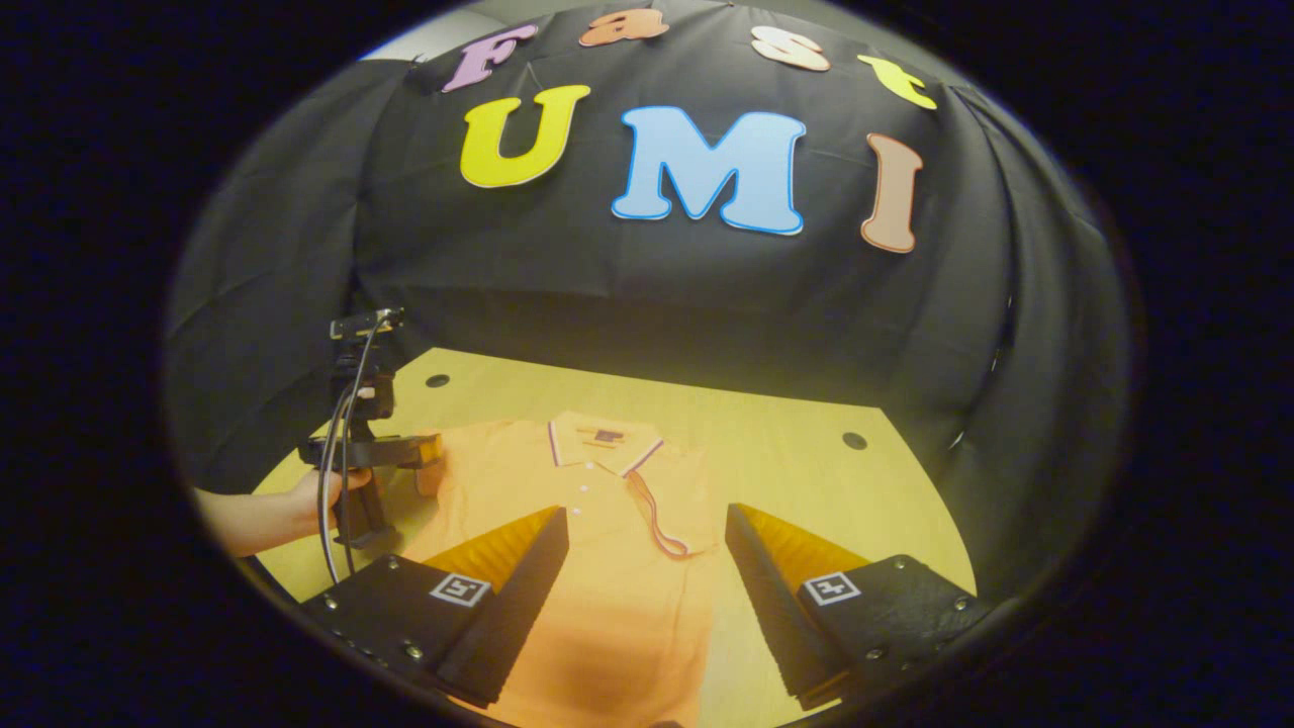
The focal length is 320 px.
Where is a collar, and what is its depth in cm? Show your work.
Position in the image: (613, 443)
Endpoints: (549, 436), (653, 453)
Apparent size = √((653 - 549)² + (453 - 436)²) = 105 px
Physical size ≈ 15.4 cm
Distance from the camera = focal length × physical size / apparent size = 320 × 15.4 / 105 = 46.9 cm
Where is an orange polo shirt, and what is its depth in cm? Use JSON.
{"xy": [622, 491], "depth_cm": 37.6}
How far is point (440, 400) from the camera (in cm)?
50.0
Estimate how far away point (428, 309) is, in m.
0.68
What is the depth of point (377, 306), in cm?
69.7
